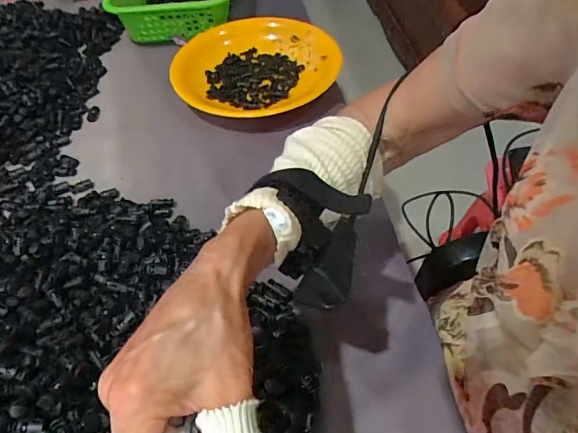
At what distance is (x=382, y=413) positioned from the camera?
1.209ft

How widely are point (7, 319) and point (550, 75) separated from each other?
45.6 cm

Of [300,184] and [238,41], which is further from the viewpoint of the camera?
[238,41]

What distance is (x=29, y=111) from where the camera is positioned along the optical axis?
22.52 inches

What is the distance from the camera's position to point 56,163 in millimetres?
546

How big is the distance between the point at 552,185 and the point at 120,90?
593mm

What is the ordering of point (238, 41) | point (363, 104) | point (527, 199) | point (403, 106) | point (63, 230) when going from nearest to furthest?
point (527, 199), point (403, 106), point (363, 104), point (63, 230), point (238, 41)

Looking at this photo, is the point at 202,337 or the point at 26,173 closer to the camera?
the point at 202,337

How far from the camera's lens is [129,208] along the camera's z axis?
1.575 feet

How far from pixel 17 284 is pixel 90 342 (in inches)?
3.75

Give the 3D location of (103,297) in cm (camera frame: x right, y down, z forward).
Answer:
(-18.7, 8.1, 41.5)

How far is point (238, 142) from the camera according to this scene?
0.581 metres

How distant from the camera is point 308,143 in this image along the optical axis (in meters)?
0.328

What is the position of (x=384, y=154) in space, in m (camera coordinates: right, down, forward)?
(0.076, -0.051, 0.353)

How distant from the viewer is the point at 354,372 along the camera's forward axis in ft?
1.266

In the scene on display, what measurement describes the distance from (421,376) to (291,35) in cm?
53.3

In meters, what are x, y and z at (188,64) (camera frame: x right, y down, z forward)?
(-0.154, -0.231, 0.628)

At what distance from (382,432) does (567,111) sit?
0.270 metres

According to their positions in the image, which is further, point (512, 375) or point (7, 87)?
point (7, 87)

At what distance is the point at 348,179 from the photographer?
325mm

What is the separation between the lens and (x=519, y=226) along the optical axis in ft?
0.922

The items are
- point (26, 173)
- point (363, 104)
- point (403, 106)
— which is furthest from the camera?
point (26, 173)

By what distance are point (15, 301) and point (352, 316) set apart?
31.8cm
